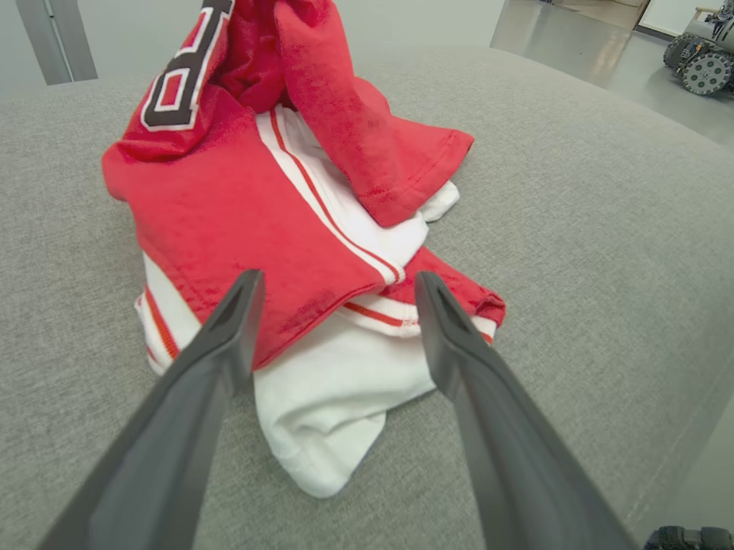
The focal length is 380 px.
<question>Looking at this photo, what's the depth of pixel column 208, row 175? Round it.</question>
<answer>Looks like 15 centimetres.</answer>
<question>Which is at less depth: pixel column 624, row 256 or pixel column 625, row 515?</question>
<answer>Pixel column 625, row 515 is closest.</answer>
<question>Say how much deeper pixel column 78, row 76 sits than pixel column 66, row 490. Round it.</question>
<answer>That's about 41 centimetres.</answer>
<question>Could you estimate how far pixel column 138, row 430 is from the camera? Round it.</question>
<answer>It's roughly 6 centimetres from the lens.</answer>
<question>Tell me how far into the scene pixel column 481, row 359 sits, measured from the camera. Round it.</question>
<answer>Around 8 centimetres.</answer>
